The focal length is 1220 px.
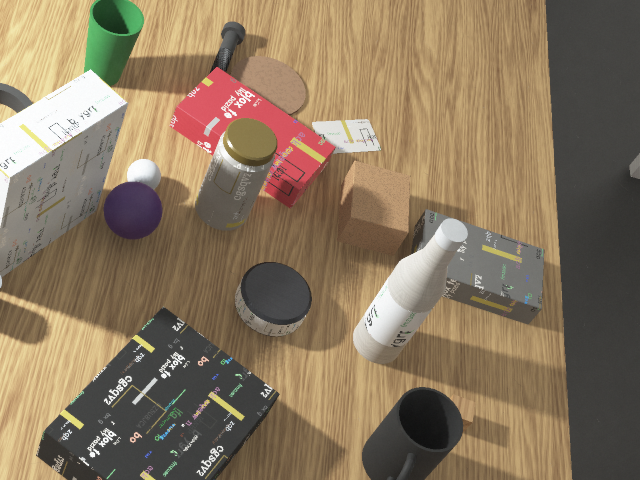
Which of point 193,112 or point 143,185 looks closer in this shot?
point 143,185

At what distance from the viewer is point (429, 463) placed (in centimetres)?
127.8

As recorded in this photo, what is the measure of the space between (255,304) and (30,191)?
28.9 centimetres

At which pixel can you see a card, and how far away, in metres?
(348, 135), 1.623 metres

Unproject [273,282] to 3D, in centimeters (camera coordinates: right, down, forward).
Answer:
(-5.3, 4.9, 140.1)

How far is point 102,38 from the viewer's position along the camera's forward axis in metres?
1.461

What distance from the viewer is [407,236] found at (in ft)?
5.101

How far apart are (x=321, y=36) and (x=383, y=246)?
367 mm

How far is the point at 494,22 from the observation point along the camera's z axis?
1.861 m

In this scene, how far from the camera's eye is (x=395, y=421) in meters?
1.267

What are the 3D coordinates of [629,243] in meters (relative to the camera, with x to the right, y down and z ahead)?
(0.702, 0.008, 2.770)

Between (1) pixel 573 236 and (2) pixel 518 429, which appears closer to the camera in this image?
(2) pixel 518 429

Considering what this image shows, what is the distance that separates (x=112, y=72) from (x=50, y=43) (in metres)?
0.100

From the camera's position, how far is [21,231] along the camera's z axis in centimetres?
128.5

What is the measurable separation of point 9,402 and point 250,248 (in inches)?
13.91

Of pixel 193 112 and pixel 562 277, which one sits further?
pixel 562 277

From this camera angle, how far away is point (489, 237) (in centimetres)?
154.5

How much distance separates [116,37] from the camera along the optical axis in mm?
1455
